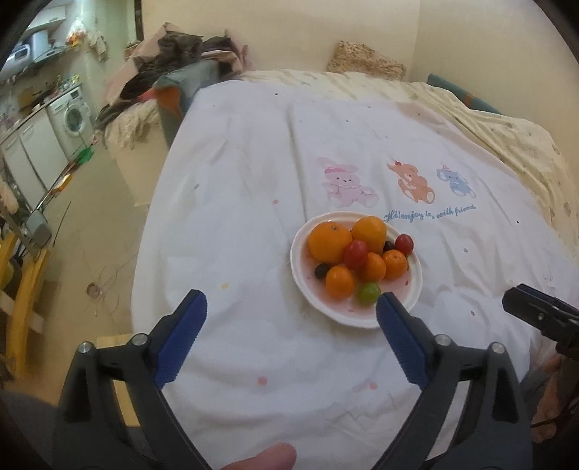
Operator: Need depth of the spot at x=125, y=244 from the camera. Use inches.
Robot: approximately 35.2 in
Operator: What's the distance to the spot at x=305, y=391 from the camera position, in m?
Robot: approximately 0.194 m
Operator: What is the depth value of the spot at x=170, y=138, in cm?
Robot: approximately 45.7 cm
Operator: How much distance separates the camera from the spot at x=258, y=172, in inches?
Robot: approximately 16.6 in
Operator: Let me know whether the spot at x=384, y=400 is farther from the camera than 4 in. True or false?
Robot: true
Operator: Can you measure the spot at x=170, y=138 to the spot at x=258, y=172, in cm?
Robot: approximately 26.2 cm
